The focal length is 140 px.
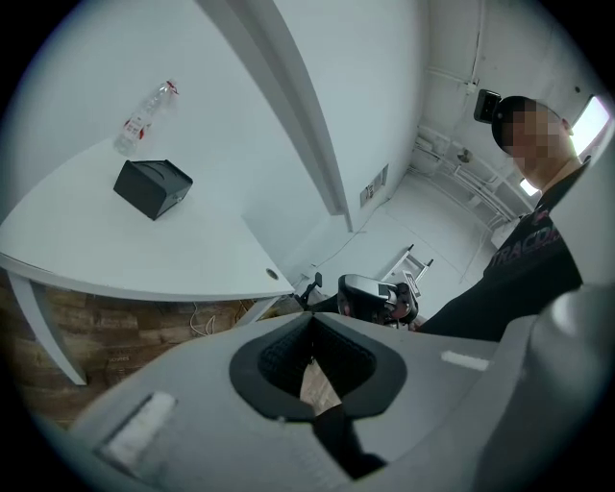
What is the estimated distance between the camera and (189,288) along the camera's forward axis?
0.219 meters

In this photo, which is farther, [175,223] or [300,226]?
[300,226]

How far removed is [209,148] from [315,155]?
2.225 feet

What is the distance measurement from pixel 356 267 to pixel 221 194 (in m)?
1.856

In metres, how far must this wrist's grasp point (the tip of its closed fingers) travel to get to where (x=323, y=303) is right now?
1.098

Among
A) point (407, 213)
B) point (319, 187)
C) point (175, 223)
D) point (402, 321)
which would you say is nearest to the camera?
point (402, 321)

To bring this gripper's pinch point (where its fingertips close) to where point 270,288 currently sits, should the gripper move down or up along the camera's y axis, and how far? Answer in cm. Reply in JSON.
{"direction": "down", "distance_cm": 10.0}

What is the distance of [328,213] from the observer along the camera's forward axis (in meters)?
1.589

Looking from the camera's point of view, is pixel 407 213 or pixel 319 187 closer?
pixel 319 187

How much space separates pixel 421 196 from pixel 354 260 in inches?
62.50

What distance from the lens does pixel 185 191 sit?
390 millimetres

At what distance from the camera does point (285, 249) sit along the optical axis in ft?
4.915

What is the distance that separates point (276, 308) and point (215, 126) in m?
1.715

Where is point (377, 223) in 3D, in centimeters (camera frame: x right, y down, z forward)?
(103.8, -30.7, 209.1)

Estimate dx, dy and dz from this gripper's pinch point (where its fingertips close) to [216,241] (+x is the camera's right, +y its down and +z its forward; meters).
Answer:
(-0.314, -0.059, 0.321)

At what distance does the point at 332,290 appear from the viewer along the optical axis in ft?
6.566

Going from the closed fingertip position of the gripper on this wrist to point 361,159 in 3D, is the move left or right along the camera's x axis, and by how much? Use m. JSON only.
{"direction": "right", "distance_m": 0.422}

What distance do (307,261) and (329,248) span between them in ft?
1.325

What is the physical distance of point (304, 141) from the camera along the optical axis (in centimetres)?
79.0

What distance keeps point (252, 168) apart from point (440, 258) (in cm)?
245.5

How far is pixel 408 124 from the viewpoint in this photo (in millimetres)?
1192

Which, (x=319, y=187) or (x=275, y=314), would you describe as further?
(x=275, y=314)

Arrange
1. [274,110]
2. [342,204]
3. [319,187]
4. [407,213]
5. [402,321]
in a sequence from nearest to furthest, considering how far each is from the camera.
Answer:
[402,321] < [274,110] < [319,187] < [342,204] < [407,213]

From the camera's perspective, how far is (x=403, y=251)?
73.74 inches

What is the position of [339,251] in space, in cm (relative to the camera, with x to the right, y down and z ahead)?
(44.8, 11.7, 210.9)

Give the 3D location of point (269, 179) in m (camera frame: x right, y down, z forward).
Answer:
(-0.244, -0.394, 0.829)

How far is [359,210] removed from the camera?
5.621 ft
